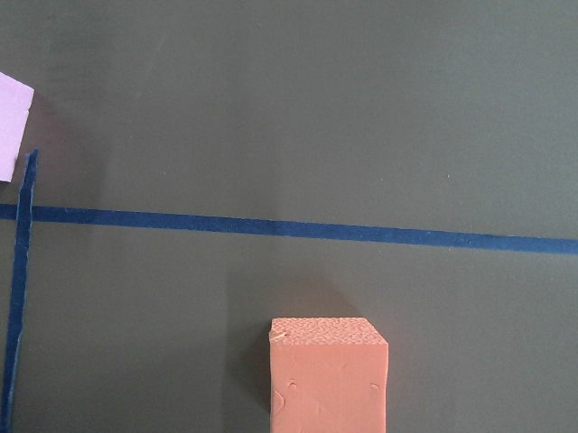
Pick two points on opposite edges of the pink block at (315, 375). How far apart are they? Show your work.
True size: about 5.6 cm
Edge pixels: (271, 375), (386, 375)
Size in the image = 386 - 271 = 115 px
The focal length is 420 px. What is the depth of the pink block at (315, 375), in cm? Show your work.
Distance = focal length * true size / size in the image = 420 * 5.6 / 115 = 20.5 cm
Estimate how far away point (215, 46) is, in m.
0.269
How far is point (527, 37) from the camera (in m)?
0.272
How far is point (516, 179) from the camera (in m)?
0.269
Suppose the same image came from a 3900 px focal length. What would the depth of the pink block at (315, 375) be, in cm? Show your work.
Distance = focal length * true size / size in the image = 3900 * 5.6 / 115 = 189.9 cm
